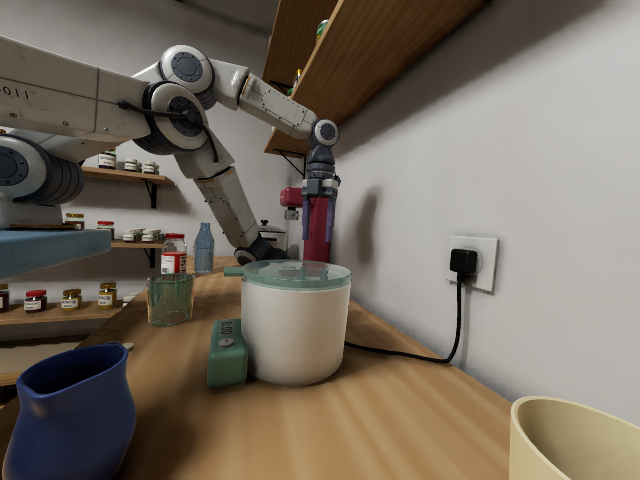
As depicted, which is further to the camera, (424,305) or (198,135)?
(424,305)

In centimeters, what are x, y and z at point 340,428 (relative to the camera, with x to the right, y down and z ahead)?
(2.3, 21.0, 26.2)

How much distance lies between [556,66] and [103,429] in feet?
2.028

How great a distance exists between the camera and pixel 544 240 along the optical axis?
0.312m

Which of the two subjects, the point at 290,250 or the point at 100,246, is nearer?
the point at 100,246

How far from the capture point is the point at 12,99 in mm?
209

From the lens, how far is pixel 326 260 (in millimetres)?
924

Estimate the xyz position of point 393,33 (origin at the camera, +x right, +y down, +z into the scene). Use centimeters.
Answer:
(14.8, -41.5, 47.1)

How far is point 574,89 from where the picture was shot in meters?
0.290

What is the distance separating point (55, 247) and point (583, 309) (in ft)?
2.362

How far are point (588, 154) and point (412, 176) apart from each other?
0.948 ft

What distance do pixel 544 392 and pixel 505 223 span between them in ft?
0.755

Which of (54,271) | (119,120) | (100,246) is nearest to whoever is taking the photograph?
(119,120)

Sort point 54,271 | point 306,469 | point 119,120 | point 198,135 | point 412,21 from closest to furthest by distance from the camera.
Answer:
point 306,469 → point 119,120 → point 198,135 → point 412,21 → point 54,271

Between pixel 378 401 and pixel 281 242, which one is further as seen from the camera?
pixel 281 242

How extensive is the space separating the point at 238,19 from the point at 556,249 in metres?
1.882

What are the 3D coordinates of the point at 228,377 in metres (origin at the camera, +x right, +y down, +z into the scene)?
(-0.121, 0.182, 0.310)

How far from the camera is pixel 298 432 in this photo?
0.253 meters

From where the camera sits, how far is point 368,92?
2.230ft

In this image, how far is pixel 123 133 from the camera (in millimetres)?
284

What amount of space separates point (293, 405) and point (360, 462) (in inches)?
3.83

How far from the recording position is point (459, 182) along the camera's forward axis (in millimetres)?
431

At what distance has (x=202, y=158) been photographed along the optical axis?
1.249 feet
